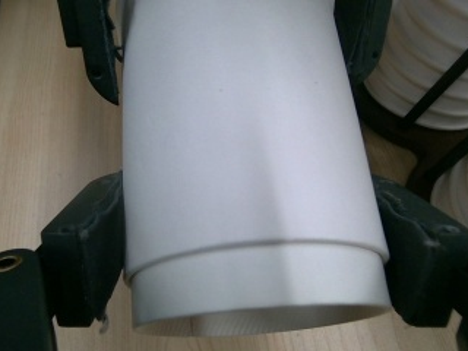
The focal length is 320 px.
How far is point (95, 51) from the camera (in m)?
0.105
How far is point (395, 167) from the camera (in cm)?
20.2
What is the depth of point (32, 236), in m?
0.186
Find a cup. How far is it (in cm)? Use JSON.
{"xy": [247, 146], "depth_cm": 6.7}
